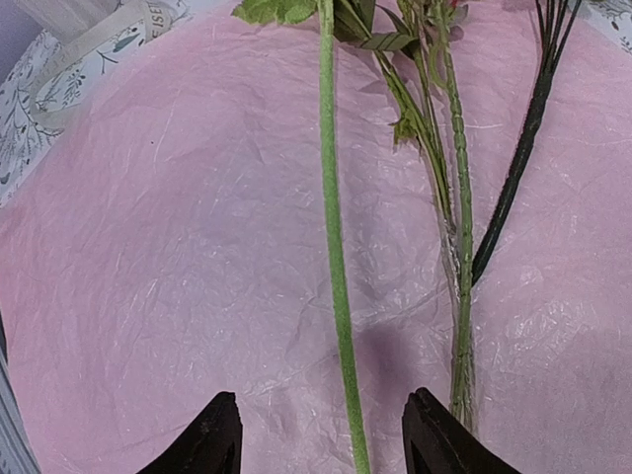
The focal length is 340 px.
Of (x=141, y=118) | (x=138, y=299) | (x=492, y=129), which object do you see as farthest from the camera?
(x=141, y=118)

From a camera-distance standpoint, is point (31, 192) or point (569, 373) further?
point (31, 192)

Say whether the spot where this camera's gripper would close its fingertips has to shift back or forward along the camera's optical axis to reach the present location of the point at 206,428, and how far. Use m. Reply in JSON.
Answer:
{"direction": "back", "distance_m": 0.024}

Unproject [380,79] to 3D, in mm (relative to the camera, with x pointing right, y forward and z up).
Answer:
(36, 173, 88)

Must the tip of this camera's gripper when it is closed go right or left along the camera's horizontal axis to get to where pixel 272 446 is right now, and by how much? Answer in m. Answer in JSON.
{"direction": "left", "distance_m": 0.024}

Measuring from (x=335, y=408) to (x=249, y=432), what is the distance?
0.05 metres

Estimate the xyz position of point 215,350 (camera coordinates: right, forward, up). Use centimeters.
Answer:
(-5.2, 16.1, -5.9)

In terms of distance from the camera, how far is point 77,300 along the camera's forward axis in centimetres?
19.0

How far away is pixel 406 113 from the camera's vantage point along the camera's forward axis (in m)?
0.16

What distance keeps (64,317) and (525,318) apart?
0.939 feet

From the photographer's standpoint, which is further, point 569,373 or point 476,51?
point 476,51

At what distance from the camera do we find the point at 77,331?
0.606 feet

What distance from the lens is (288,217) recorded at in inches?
6.55

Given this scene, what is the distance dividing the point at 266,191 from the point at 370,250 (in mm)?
62

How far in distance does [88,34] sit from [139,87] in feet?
0.50

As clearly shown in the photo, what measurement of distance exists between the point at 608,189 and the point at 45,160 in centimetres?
42.2

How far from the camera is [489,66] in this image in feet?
0.54

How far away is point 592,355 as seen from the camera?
4.62 inches

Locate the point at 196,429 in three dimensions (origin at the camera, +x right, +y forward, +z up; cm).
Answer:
(-3.0, 6.9, -4.7)

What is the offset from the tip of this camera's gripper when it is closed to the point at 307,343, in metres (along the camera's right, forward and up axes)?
(-0.006, 0.059, 0.002)

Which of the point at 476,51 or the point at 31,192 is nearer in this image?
the point at 476,51

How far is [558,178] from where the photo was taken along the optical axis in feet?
0.47

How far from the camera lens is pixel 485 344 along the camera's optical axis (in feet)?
0.44

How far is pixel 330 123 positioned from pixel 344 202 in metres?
0.04

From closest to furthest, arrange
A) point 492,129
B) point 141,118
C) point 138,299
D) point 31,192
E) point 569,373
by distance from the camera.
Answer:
point 569,373, point 492,129, point 138,299, point 141,118, point 31,192

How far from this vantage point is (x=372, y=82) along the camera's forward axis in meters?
0.17

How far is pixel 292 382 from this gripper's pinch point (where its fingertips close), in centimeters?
6.1
